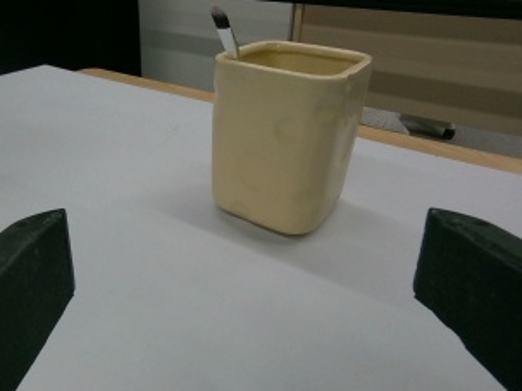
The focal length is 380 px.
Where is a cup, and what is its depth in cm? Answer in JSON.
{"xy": [286, 136], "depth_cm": 21.1}
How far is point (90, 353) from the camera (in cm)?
17.8
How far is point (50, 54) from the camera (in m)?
1.282
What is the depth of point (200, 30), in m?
1.576
